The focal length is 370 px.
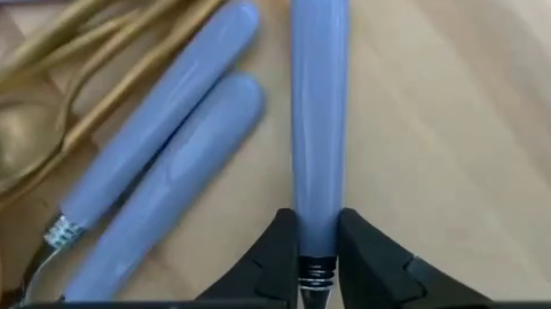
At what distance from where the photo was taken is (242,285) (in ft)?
0.205

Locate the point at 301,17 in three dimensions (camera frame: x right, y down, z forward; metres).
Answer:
(0.007, -0.038, 0.105)

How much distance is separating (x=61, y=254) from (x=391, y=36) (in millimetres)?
126

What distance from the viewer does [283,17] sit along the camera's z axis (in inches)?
4.79

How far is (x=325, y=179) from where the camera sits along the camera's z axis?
0.100 m

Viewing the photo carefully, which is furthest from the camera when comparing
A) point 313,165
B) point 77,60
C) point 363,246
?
point 77,60

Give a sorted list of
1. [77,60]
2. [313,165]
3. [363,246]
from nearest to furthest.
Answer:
[363,246]
[313,165]
[77,60]

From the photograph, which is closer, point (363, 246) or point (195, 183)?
point (363, 246)

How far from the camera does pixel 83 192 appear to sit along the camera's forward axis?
113 mm

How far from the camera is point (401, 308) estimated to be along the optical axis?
0.060 meters

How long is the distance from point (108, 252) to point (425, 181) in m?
0.099

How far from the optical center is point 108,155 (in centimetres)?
11.4

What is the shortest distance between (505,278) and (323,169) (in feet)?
0.217

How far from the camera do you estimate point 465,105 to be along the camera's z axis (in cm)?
11.5

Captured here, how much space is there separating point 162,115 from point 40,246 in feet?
0.184

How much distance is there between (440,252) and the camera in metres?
0.111

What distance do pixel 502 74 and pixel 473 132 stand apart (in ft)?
0.068

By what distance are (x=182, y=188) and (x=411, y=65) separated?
0.082m

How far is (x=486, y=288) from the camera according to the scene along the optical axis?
10.9 cm

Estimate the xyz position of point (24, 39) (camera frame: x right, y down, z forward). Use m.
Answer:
(-0.083, -0.038, 0.126)

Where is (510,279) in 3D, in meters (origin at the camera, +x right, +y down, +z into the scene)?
(0.071, 0.038, 0.109)
